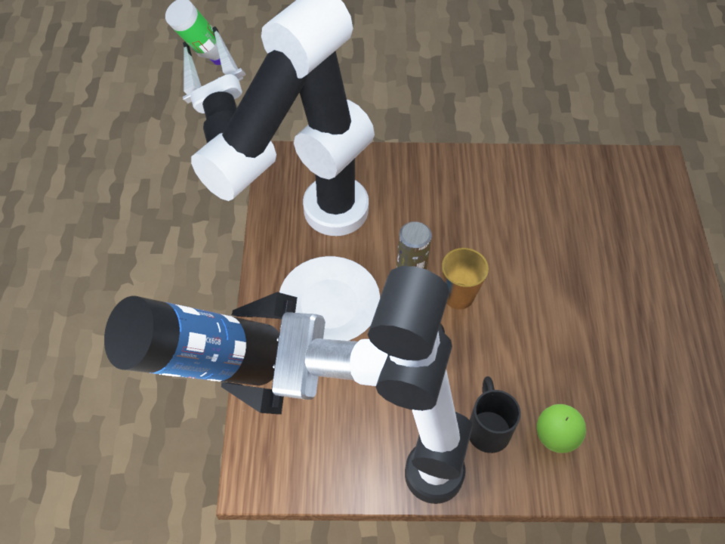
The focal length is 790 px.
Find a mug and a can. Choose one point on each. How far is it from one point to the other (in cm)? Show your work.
Mug: pixel (495, 418), depth ≈ 125.2 cm
Can: pixel (414, 245), depth ≈ 127.3 cm
Offset in the image plane ≈ 30.3 cm
Depth offset = 127.3 - 125.2 = 2.1 cm
Straight-line distance = √(offset in the image plane² + depth offset²) = √(30.3² + 2.1²) = 30.4 cm
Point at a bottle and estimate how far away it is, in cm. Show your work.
Location: (189, 342)
Opposite edges: (186, 376), (195, 308)
Apparent span = √((195 - 186)² + (376 - 308)²) = 69 px
Physical span ≈ 8.5 cm
Depth = focal length × physical span / apparent span = 790 × 8.5 / 69 = 97.3 cm
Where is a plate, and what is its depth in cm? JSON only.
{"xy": [334, 295], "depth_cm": 137.1}
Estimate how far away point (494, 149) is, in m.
1.56
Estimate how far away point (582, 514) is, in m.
1.18
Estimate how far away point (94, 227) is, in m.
2.27
